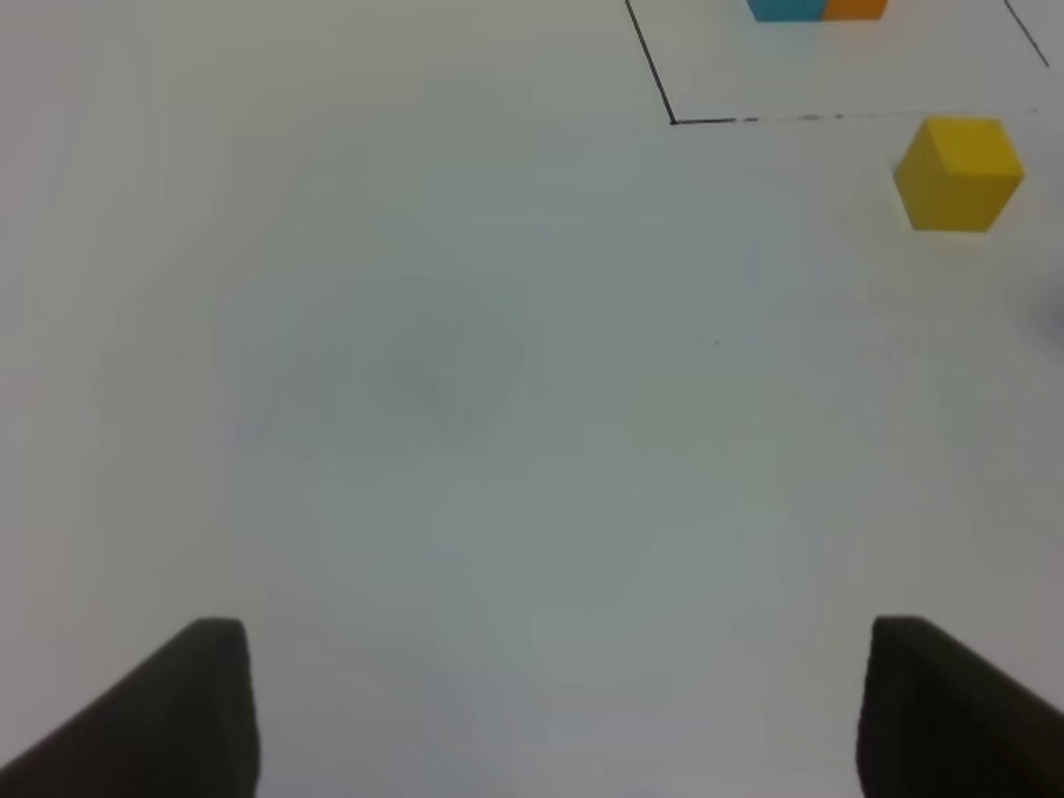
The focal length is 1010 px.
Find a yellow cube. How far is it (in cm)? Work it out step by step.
Pixel: (958, 173)
Edge pixels: (895, 174), (1023, 174)
Span in the image = 1023 − 895 = 128 px
True span ≈ 6.0 cm
Distance = focal length × true span / span in the image = 1010 × 6.0 / 128 = 47.3 cm
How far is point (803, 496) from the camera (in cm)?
40.2
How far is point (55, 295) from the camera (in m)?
0.41
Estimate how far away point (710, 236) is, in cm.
48.2
